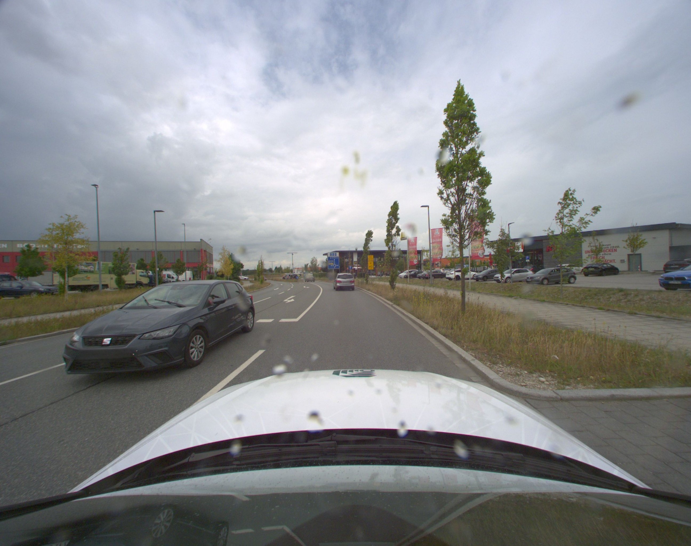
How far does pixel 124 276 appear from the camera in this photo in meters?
31.4

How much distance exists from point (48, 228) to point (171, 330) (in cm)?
1893

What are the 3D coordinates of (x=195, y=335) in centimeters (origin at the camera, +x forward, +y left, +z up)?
(434, 260, -106)

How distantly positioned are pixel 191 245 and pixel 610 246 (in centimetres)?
9035

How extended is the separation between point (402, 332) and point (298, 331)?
8.76 ft

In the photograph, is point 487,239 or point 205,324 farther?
point 487,239

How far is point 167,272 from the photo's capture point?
44.0 m

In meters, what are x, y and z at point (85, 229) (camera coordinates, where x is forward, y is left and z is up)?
(16.41, 16.81, 2.62)

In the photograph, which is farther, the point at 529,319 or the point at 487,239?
the point at 487,239

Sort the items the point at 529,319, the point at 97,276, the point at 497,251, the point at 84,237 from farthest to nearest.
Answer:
the point at 97,276, the point at 497,251, the point at 84,237, the point at 529,319

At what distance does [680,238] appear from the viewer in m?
32.5

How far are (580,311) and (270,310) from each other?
10869 mm

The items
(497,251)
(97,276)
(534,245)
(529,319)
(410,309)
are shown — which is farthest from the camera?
(534,245)

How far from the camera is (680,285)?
12957mm

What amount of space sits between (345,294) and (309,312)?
898 cm

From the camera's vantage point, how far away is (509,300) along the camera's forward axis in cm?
1097

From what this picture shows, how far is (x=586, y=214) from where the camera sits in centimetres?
1370

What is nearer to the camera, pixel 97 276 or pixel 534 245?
pixel 97 276

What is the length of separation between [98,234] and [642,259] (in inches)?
2488

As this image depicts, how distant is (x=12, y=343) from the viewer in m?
7.07

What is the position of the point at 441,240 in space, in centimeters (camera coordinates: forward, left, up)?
(2973, -1044, 346)

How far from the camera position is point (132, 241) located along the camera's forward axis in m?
68.9

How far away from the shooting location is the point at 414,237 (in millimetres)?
37238
